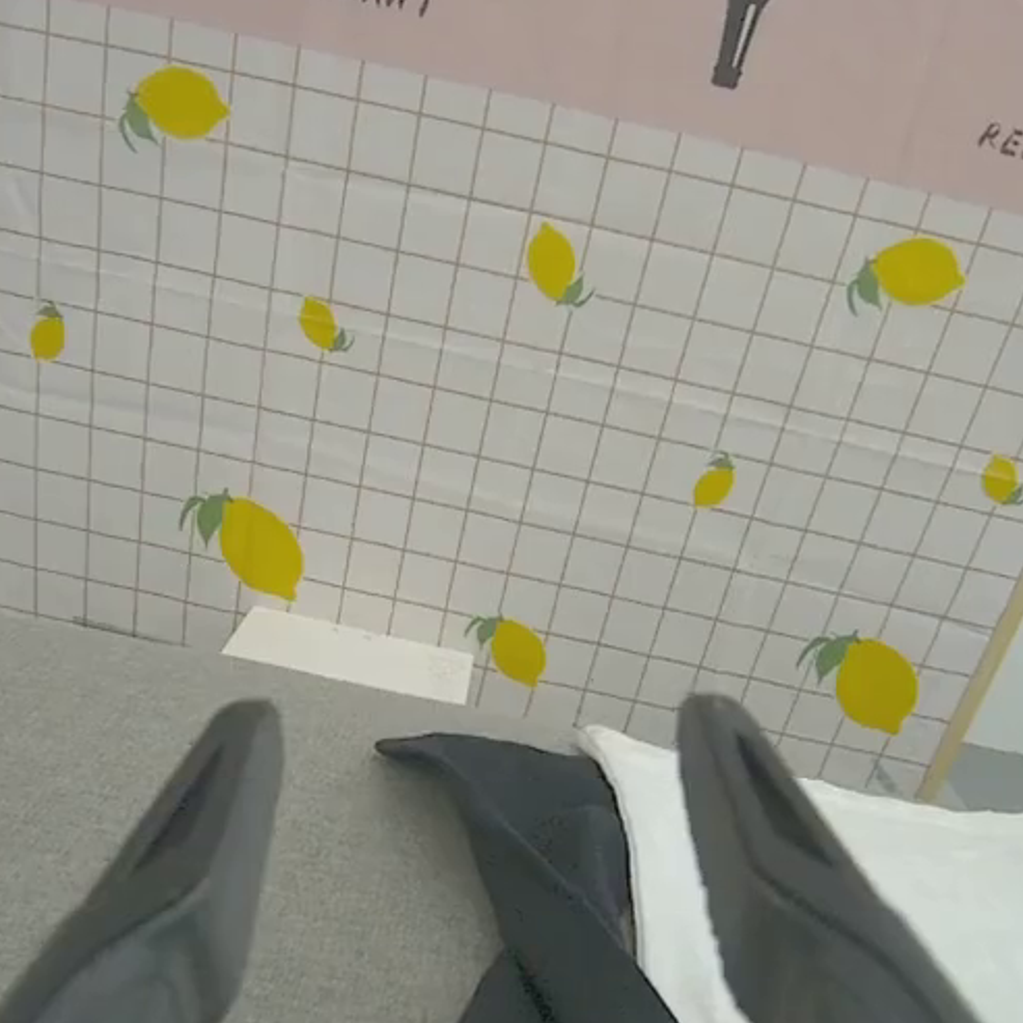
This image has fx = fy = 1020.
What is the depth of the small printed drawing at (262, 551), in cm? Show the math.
Real size ≈ 12.3 cm
Edges: (200, 495), (297, 583)
Apparent size = √((297 - 200)² + (583 - 495)²) = 131 px
Depth = focal length × real size / apparent size = 1020 × 12.3 / 131 = 95.8 cm
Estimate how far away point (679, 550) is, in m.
0.941
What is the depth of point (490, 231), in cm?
83.8
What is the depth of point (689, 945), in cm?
32.6
